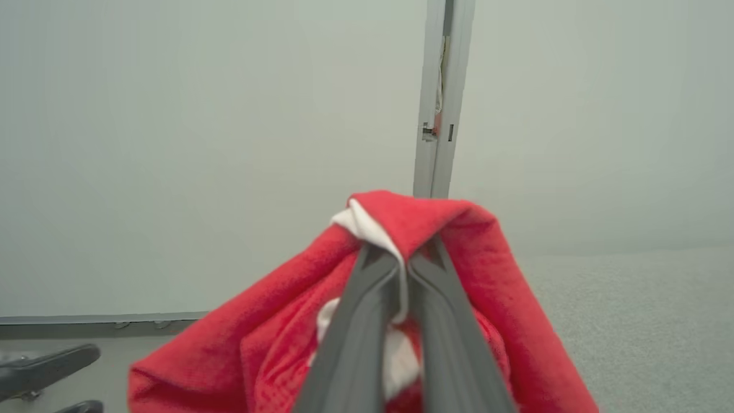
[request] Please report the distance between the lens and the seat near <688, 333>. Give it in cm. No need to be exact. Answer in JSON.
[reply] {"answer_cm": 36}
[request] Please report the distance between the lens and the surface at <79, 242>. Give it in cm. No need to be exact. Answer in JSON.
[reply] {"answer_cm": 71}
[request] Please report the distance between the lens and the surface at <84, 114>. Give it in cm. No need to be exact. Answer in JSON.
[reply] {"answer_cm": 61}
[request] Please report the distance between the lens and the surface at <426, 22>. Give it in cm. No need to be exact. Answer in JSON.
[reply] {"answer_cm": 60}
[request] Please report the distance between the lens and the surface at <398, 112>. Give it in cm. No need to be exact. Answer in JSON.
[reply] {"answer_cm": 66}
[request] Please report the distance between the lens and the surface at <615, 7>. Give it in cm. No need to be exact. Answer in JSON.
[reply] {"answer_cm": 60}
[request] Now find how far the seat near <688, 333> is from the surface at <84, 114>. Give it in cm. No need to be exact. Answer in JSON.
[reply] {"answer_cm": 92}
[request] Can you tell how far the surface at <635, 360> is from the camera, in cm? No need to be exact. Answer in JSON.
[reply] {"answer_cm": 33}
